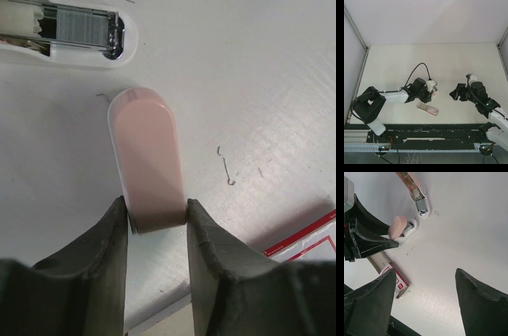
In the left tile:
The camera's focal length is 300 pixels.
Of the pink plastic stapler at (145, 158) and the flat pink-red staple box at (322, 234), which lies nearer to the camera?
Answer: the pink plastic stapler
i need the depth for the spot at (141, 279)
Answer: roughly 0.159 m
Is the spot at (246, 196) in excess of 0.09 m from the lens?
Answer: yes
How far is the spot at (92, 107) from where the picture was taken?
Answer: roughly 0.145 m
From where this photo was taken, how far away is the spot at (158, 90)?
Answer: roughly 0.149 m
Tell me the distance from the viewpoint to the spot at (295, 137).
Answer: roughly 0.164 m
